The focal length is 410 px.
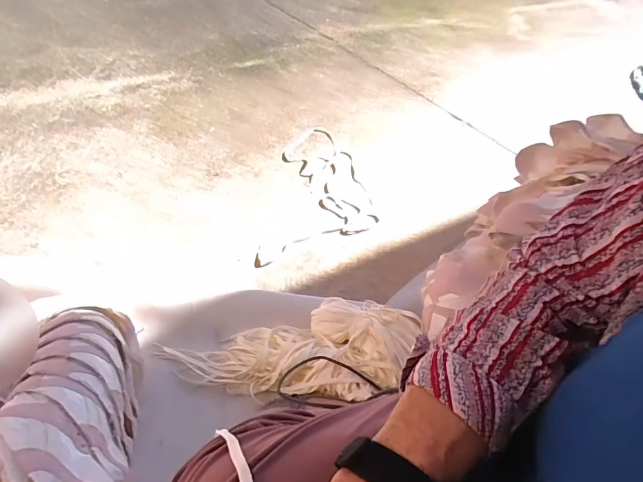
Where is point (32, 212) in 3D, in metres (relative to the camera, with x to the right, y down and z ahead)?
(-0.766, -0.076, 1.083)

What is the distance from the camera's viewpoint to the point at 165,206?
1.10 meters

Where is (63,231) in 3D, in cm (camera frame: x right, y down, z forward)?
(-65.1, -2.5, 103.1)

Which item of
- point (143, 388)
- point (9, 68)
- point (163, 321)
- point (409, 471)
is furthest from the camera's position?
point (9, 68)

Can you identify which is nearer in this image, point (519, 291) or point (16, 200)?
point (519, 291)

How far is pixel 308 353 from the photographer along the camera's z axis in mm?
694

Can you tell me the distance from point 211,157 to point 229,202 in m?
0.27

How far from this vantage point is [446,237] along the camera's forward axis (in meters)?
1.05

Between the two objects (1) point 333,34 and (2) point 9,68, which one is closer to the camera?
(2) point 9,68

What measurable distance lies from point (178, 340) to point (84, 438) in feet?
0.87

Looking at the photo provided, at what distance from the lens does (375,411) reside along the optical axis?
34.6cm

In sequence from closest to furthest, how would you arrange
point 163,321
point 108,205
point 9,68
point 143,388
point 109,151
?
point 143,388 < point 163,321 < point 108,205 < point 109,151 < point 9,68

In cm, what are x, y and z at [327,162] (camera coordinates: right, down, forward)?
(1.7, -24.4, 127.4)

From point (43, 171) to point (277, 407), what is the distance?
105.1 cm

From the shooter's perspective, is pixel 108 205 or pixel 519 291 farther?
pixel 108 205

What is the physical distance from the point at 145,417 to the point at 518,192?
73.5 centimetres

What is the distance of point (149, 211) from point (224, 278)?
0.32 m

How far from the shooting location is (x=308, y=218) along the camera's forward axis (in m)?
1.07

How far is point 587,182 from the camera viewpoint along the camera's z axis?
61.6 cm

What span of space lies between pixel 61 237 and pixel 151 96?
84.1 centimetres

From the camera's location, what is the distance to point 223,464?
0.991 feet

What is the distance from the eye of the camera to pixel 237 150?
1.33 metres

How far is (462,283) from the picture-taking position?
2.349 feet
